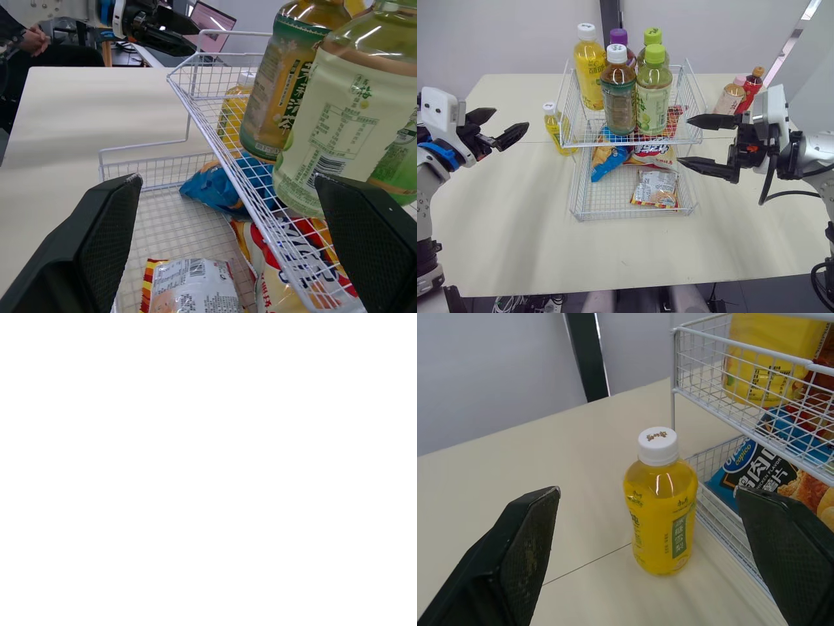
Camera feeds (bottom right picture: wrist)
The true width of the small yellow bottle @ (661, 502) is 5.7cm.
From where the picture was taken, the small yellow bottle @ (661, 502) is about 19.4cm away.
